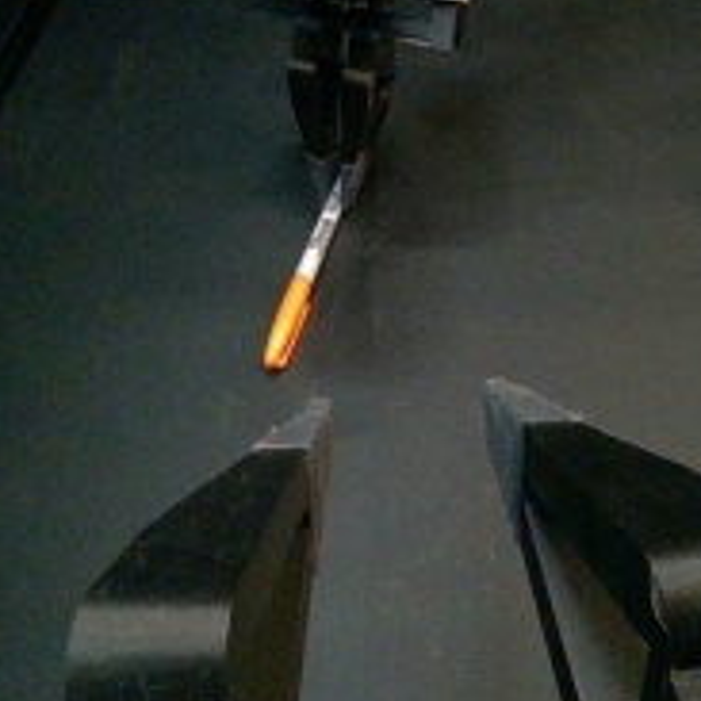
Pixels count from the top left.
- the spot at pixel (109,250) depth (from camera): 428 mm
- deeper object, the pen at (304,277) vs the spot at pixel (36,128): the spot at pixel (36,128)
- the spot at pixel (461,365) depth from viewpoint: 352 mm
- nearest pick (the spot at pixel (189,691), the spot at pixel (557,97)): the spot at pixel (189,691)
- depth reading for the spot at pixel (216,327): 387 mm
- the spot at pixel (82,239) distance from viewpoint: 437 mm
